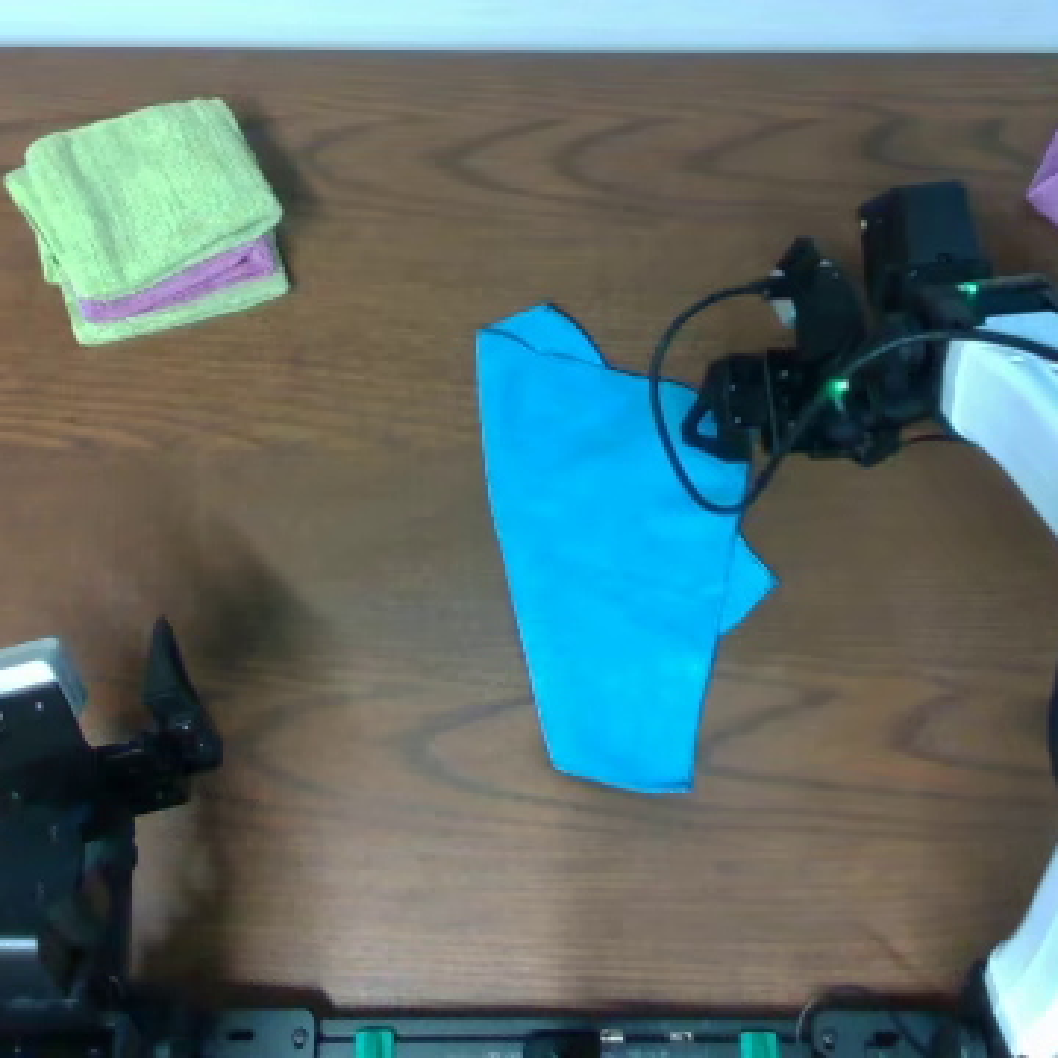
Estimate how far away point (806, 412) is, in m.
0.82
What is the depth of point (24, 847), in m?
0.58
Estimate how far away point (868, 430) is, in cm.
79.9
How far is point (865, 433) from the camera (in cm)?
80.4
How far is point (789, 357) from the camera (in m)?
0.82
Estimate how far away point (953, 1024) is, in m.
0.71
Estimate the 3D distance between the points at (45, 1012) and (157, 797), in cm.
13.7
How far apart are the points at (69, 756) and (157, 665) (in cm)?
6.6
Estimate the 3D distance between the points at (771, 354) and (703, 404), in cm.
6.8
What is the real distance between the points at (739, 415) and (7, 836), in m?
0.47
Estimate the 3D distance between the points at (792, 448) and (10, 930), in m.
0.50
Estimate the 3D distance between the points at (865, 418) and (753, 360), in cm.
8.5
